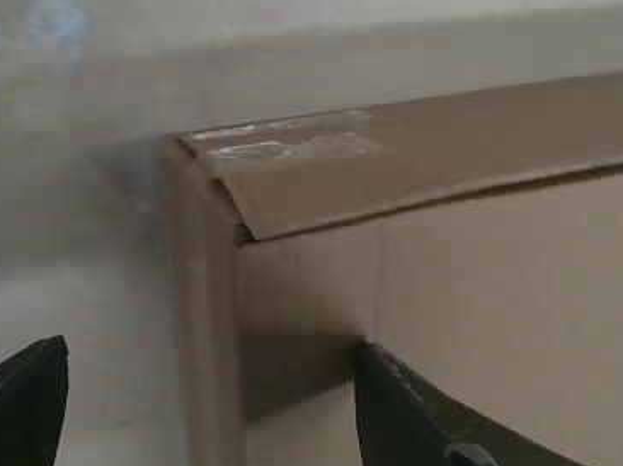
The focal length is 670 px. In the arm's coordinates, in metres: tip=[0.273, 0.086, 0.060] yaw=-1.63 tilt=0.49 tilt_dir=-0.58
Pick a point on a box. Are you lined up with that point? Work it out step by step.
Box: pixel (557, 247)
Going straight down, the gripper lands at: (204, 347)
Gap right in the image ≈ 0.079 m
Gap up in the image ≈ 0.022 m
Image right, in the arm's axes = (cos(yaw), sin(yaw)) = (cos(-1.63), sin(-1.63)) = (-0.059, -0.998)
Image up, in the arm's axes = (-sin(yaw), cos(yaw)) = (0.998, -0.059)
Move = gap right × image right + gap up × image up = 0.079 × (-0.059, -0.998) + 0.022 × (0.998, -0.059) = (0.017, -0.080) m
New position = tip + move = (0.273, 0.086) + (0.017, -0.080) = (0.290, 0.006) m
Distance to move = √(0.017² + (-0.080)²) = 0.082 m
Lined up (within 0.02 m)? 0.082 ≥ 0.02, so no
